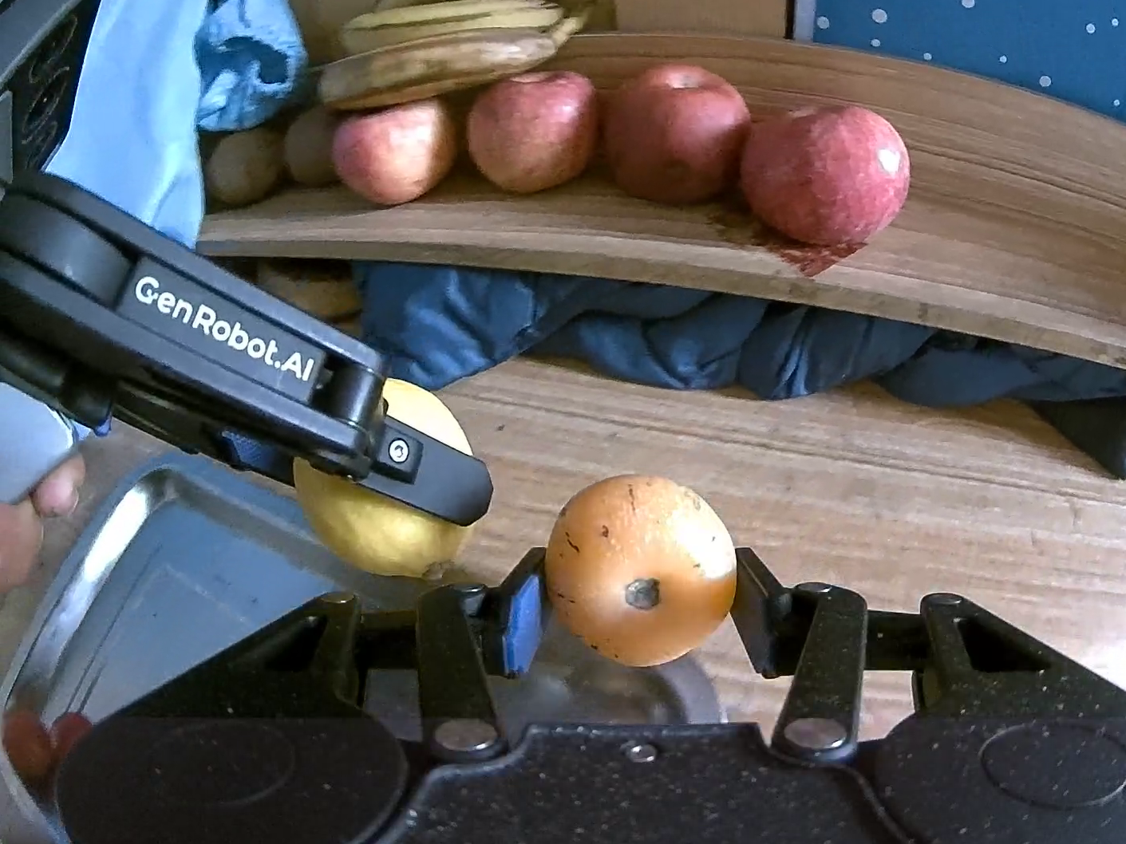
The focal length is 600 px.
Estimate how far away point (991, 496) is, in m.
0.221
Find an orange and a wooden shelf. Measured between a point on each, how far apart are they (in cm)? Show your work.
Orange: at (641, 572), depth ≈ 11.6 cm
Wooden shelf: at (994, 205), depth ≈ 25.7 cm
Difference across the image ≈ 23.2 cm
Depth difference = 25.7 - 11.6 = 14.1 cm
Total distance = sqrt(difference across the image^2 + depth difference^2) = sqrt(23.2^2 + 14.1^2) = 27.1 cm
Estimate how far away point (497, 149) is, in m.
0.243
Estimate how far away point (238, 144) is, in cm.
28.2
